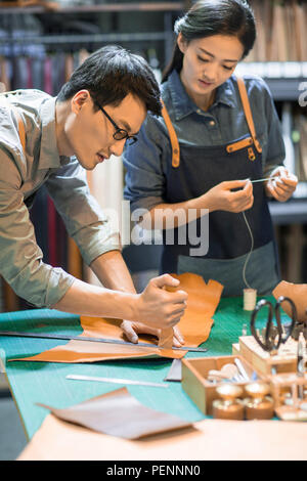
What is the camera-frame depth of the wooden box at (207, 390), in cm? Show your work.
Edges: (181, 370), (253, 370)
True span across the view ~ 13.5 cm
Span in pixels = 253 - 181 = 72 px
Focal length ~ 1000 px
Depth = focal length * true span / span in pixels = 1000 * 13.5 / 72 = 187.5 cm
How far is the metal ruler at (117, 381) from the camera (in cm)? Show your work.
Edges: (66, 376), (168, 385)
True span across the view ~ 19.9 cm
Span in pixels = sqrt((168 - 66)**2 + (385 - 376)**2) = 102 px
Depth = focal length * true span / span in pixels = 1000 * 19.9 / 102 = 195.1 cm
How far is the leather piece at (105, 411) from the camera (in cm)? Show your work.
Edges: (39, 403), (170, 432)
True span across the view ~ 24.0 cm
Span in pixels = sqrt((170 - 39)**2 + (432 - 403)**2) = 134 px
Depth = focal length * true span / span in pixels = 1000 * 24.0 / 134 = 179.1 cm
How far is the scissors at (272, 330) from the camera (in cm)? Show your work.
Edges: (269, 300), (269, 352)
True span across the view ~ 9.8 cm
Span in pixels = 352 - 300 = 52 px
Depth = focal length * true span / span in pixels = 1000 * 9.8 / 52 = 188.5 cm
